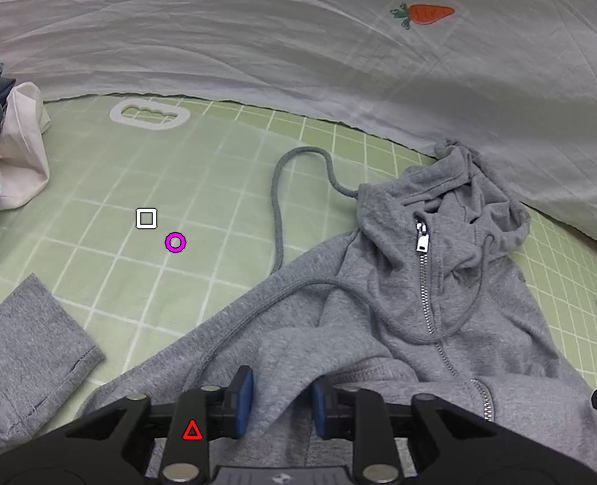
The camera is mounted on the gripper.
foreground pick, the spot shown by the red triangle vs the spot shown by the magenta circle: The spot shown by the red triangle
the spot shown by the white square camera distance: 10 in
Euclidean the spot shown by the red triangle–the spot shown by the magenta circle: 8 in
